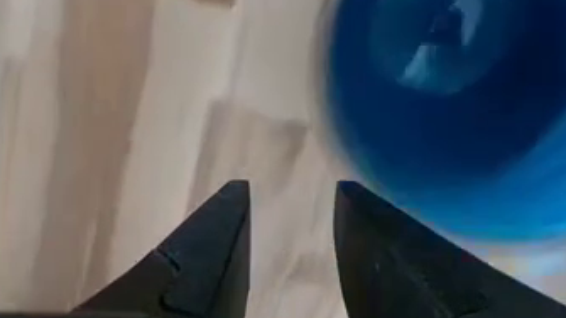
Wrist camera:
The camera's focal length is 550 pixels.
What's the left-right separation from the fingertips to the blue mug? right: 9.1 cm
How far should the end effector advance along its axis to be level with the blue mug? 10.1 cm
how much up/down does the arm need to go, in the tool frame, to face the blue mug straight on up: 1.0 cm
